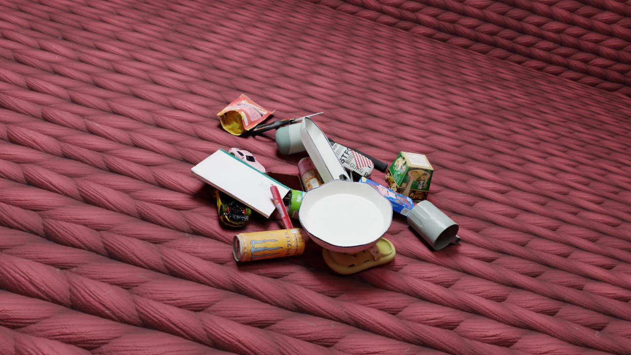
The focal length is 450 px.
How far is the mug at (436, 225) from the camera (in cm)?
115.9
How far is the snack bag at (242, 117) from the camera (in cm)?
141.1
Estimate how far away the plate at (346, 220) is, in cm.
99.4
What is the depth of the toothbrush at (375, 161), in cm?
140.8
